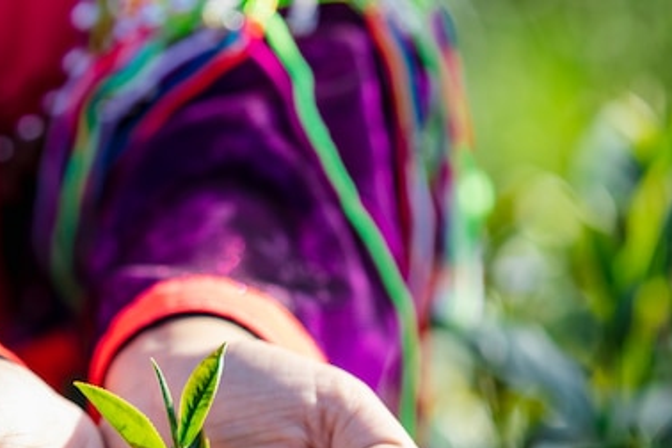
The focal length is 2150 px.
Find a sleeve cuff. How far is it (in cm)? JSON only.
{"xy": [208, 304], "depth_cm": 96.7}
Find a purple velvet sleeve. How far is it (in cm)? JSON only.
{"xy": [264, 200], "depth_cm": 109.9}
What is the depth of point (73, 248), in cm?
118.0
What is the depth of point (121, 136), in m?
1.142
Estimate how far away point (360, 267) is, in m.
1.087
